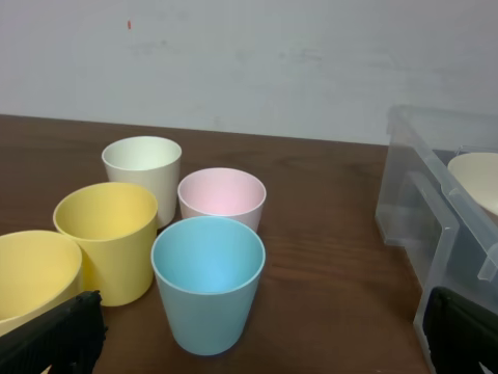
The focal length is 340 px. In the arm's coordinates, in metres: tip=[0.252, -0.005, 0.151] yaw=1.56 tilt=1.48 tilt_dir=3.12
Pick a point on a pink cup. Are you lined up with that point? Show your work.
Pink cup: pixel (219, 191)
Going straight down, the gripper lands: below the picture
Offset right in the picture: about -0.027 m
Offset up in the picture: about 0.220 m
Picture right, in the arm's axes = (cos(yaw), sin(yaw)) = (cos(1.56), sin(1.56)) = (0.011, 1.000)
Picture up, in the arm's axes = (-sin(yaw), cos(yaw)) = (-1.000, 0.011)
Move = offset right * picture right + offset up * picture up = -0.027 * (0.011, 1.000) + 0.220 * (-1.000, 0.011) = (-0.220, -0.025) m
Goal = tip + move = (0.252, -0.005) + (-0.220, -0.025) = (0.032, -0.030) m
Distance to move = sqrt((-0.220)^2 + (-0.025)^2) = 0.221 m
Lined up (within 0.02 m)? 0.221 >= 0.02, so no
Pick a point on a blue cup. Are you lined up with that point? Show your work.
Blue cup: pixel (208, 250)
Going straight down, the gripper lands: below the picture
Offset right in the picture: about -0.029 m
Offset up in the picture: about 0.142 m
Picture right, in the arm's axes = (cos(yaw), sin(yaw)) = (cos(1.56), sin(1.56)) = (0.011, 1.000)
Picture up, in the arm's axes = (-sin(yaw), cos(yaw)) = (-1.000, 0.011)
Move = offset right * picture right + offset up * picture up = -0.029 * (0.011, 1.000) + 0.142 * (-1.000, 0.011) = (-0.142, -0.027) m
Goal = tip + move = (0.252, -0.005) + (-0.142, -0.027) = (0.110, -0.032) m
Distance to move = sqrt((-0.142)^2 + (-0.027)^2) = 0.145 m
Lined up (within 0.02 m)? 0.145 >= 0.02, so no
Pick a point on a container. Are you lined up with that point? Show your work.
Container: pixel (434, 222)
Going straight down, the gripper lands: below the picture
Offset right in the picture: about 0.153 m
Offset up in the picture: about 0.157 m
Picture right, in the arm's axes = (cos(yaw), sin(yaw)) = (cos(1.56), sin(1.56)) = (0.011, 1.000)
Picture up, in the arm's axes = (-sin(yaw), cos(yaw)) = (-1.000, 0.011)
Move = offset right * picture right + offset up * picture up = 0.153 * (0.011, 1.000) + 0.157 * (-1.000, 0.011) = (-0.155, 0.155) m
Goal = tip + move = (0.252, -0.005) + (-0.155, 0.155) = (0.097, 0.150) m
Distance to move = sqrt((-0.155)^2 + 0.155^2) = 0.219 m
Lined up (within 0.02 m)? 0.219 >= 0.02, so no
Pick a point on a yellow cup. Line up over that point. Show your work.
Yellow cup: pixel (104, 216)
Going straight down, the gripper lands: below the picture
Offset right in the picture: about -0.125 m
Offset up in the picture: about 0.175 m
Picture right, in the arm's axes = (cos(yaw), sin(yaw)) = (cos(1.56), sin(1.56)) = (0.011, 1.000)
Picture up, in the arm's axes = (-sin(yaw), cos(yaw)) = (-1.000, 0.011)
Move = offset right * picture right + offset up * picture up = -0.125 * (0.011, 1.000) + 0.175 * (-1.000, 0.011) = (-0.176, -0.123) m
Goal = tip + move = (0.252, -0.005) + (-0.176, -0.123) = (0.076, -0.128) m
Distance to move = sqrt((-0.176)^2 + (-0.123)^2) = 0.215 m
Lined up before the move (within 0.02 m)? 0.215 >= 0.02, so no
